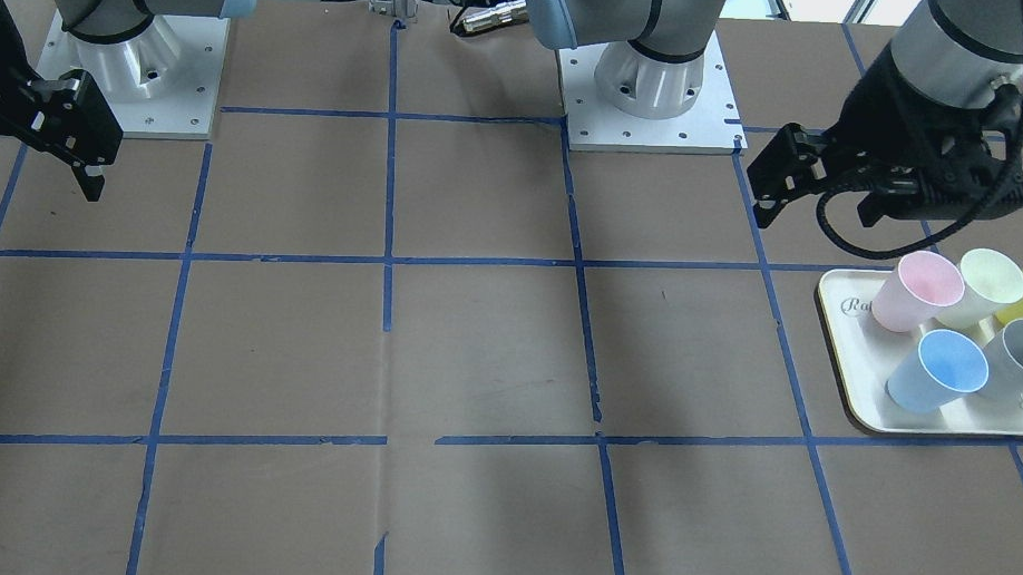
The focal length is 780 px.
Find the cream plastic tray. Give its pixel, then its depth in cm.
(860, 353), 93.6 cm
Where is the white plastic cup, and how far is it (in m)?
(992, 280), 0.935 m
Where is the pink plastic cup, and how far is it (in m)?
(919, 288), 0.931 m
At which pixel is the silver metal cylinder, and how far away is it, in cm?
(506, 12), 117.5 cm
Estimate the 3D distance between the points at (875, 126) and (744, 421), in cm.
44.8
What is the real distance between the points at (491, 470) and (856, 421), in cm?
42.4
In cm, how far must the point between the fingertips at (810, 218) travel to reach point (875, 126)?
14.3
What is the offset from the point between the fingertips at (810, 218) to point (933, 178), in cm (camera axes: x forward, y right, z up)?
-17.7, -0.9, 0.0
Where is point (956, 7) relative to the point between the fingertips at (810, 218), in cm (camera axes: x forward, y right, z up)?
-20.9, -1.6, 9.0
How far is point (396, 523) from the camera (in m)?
0.806
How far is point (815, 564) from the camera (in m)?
0.805
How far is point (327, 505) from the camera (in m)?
0.815
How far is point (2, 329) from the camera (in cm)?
90.1
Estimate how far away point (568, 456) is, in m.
0.855
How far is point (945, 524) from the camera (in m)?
0.834
